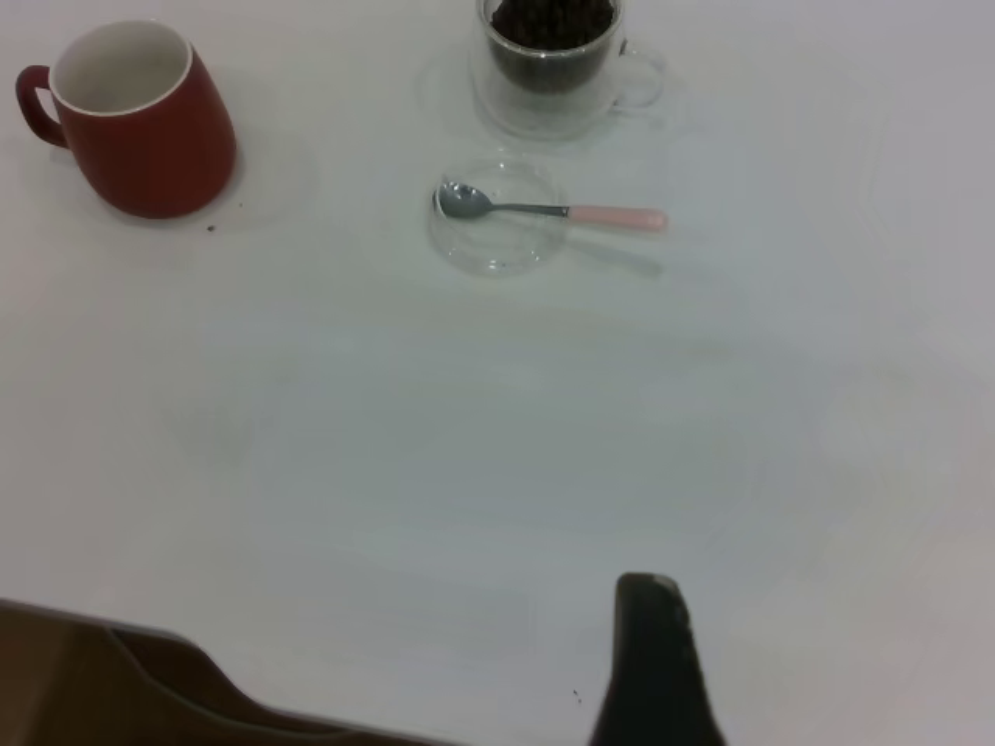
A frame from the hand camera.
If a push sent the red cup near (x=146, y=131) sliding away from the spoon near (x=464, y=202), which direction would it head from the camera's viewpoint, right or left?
left
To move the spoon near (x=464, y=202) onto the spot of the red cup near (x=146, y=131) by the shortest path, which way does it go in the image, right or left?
left
